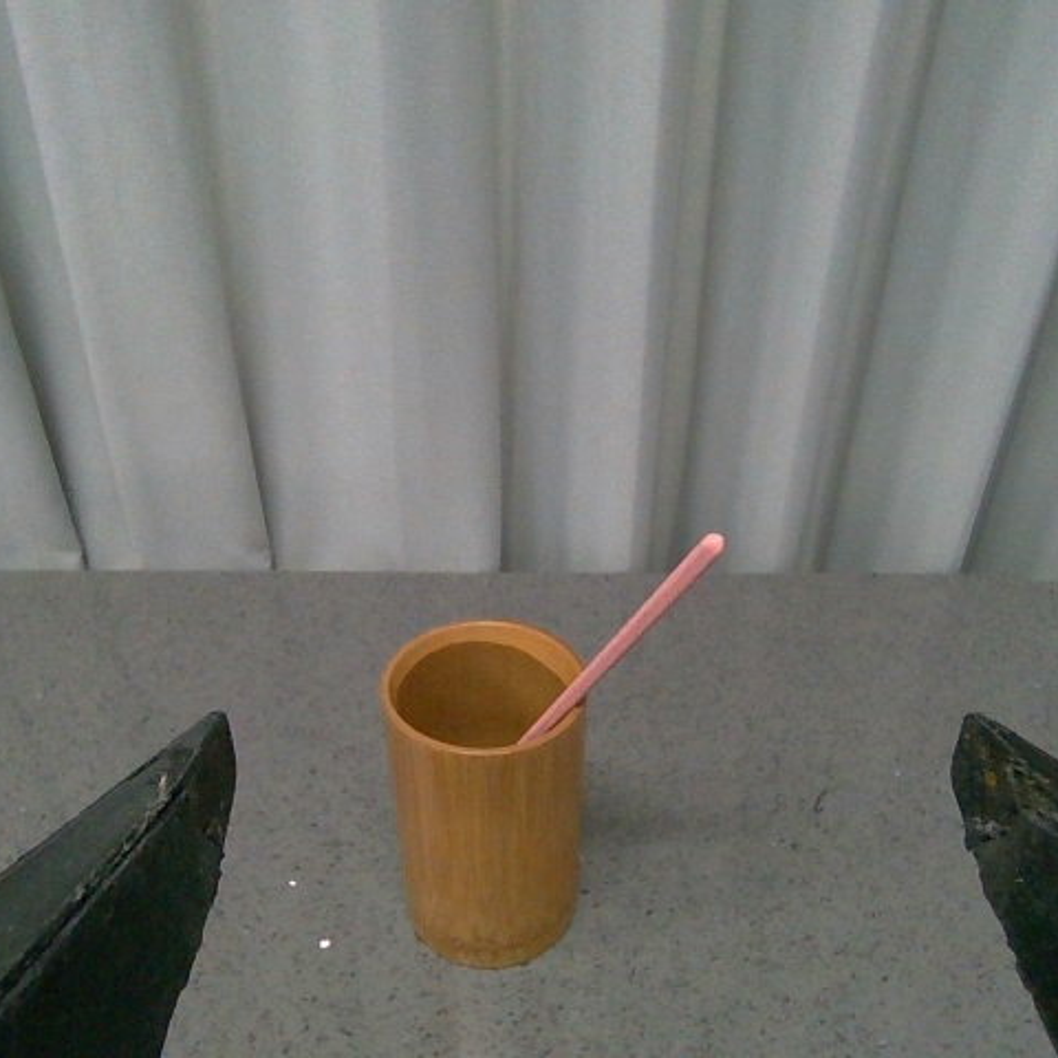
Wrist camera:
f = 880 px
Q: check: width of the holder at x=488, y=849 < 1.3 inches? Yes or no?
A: No
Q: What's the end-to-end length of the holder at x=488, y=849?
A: Best guess, 5.8 inches.
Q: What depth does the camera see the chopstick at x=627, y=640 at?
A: Roughly 11.9 inches from the viewpoint.
